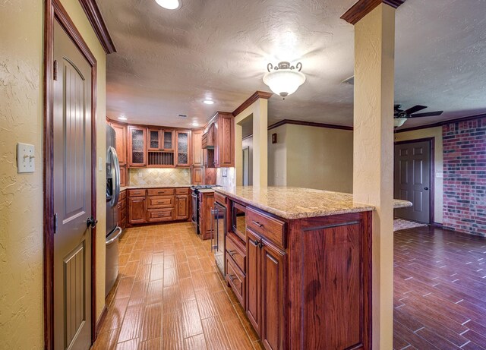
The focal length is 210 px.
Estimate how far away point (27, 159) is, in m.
0.83
